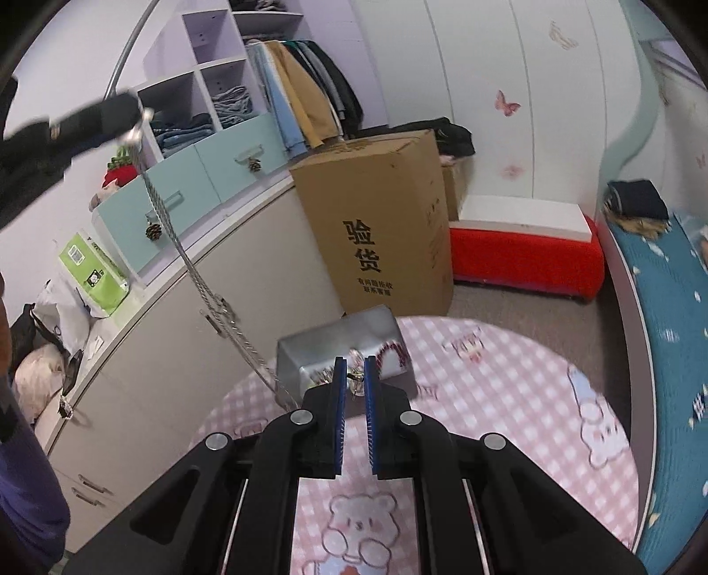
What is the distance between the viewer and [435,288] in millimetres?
1029

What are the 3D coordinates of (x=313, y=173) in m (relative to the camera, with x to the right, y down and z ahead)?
(-0.141, -0.407, 0.836)

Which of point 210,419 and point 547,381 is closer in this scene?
point 547,381

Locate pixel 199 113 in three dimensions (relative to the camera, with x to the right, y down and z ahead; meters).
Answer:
(-0.556, -0.650, 0.692)

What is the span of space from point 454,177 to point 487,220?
0.24 metres

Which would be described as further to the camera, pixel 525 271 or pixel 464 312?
pixel 464 312

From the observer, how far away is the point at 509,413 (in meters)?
0.24

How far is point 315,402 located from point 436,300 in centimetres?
103.8

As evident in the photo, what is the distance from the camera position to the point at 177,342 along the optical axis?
65.4 cm

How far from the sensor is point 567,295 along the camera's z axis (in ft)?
3.43

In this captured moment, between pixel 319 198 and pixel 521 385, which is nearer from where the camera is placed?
pixel 521 385

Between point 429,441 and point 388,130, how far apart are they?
1.37 metres

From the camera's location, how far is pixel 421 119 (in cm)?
114.6

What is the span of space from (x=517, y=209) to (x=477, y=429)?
1.20 metres

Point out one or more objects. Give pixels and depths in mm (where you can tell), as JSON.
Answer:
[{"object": "silver metal box", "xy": [345, 340], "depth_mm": 343}, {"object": "silver chain necklace", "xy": [194, 274]}, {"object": "tall cardboard box", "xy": [380, 220], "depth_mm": 857}, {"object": "red bench", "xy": [526, 261], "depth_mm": 1049}, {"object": "beige cabinet", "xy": [186, 319], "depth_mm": 672}, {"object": "pink checked tablecloth", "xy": [508, 398], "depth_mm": 251}]

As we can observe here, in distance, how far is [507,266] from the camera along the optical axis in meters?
1.12

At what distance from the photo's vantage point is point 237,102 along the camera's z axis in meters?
0.80

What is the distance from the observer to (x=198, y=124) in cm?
66.7
